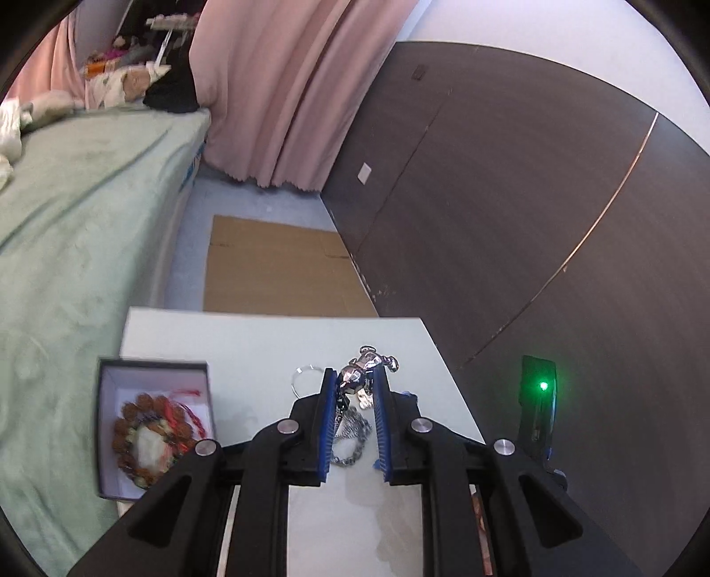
Please tell me the depth of pixel (238, 275) as seen from the camera. Tell me briefly.
Answer:
Maybe 96.8 cm.
How far do you reckon pixel (412, 175) is from pixel (472, 227)? Answer in a sentence.
Answer:
The distance is about 38.3 cm.
distance pixel (316, 132) and pixel (371, 127)
Tell me briefly.
Answer:
31.2 cm or so.
Please tell me the depth of pixel (586, 342) as seen from the camera. Tell me briefly.
Answer:
Close to 45.0 cm.
I need to know if pixel (207, 372) is closer than 40 cm to the camera. Yes or no?
Answer:
yes
How far does the camera sit from pixel (316, 132)? Tell me briefly.
Answer:
Roughly 129.5 cm.
